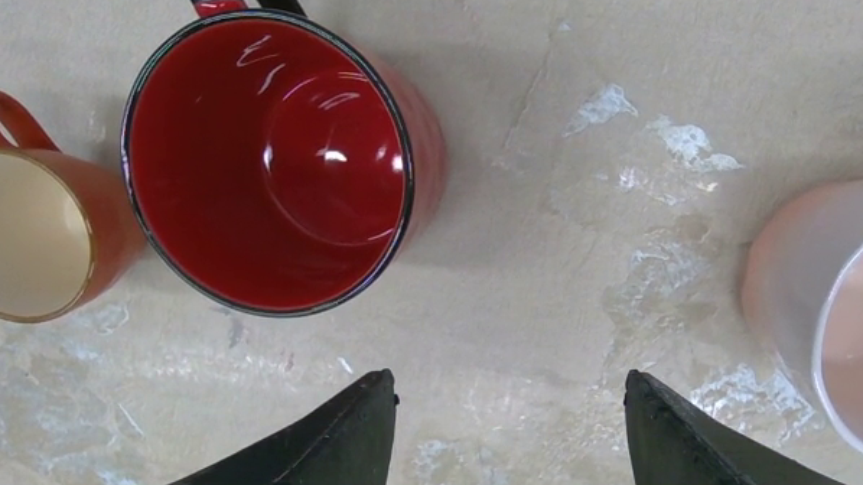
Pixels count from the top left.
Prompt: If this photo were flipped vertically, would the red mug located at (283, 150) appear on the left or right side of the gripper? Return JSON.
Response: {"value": "left"}

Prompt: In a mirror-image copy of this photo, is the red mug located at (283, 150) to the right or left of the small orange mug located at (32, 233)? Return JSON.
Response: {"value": "left"}

